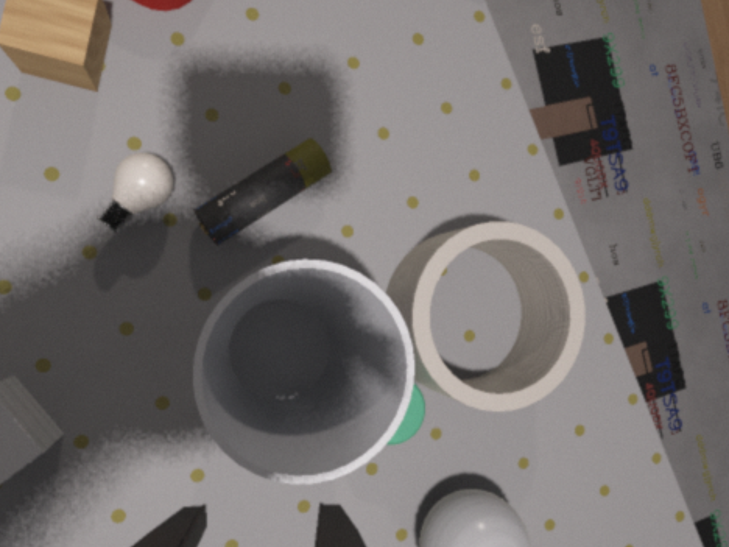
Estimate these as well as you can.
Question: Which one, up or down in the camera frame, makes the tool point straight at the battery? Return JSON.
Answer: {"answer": "up"}

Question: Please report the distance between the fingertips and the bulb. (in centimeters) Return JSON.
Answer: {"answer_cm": 18.9}

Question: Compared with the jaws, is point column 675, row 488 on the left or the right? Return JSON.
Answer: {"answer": "right"}

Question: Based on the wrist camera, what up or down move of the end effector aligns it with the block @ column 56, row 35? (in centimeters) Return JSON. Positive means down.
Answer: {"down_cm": -14.1}

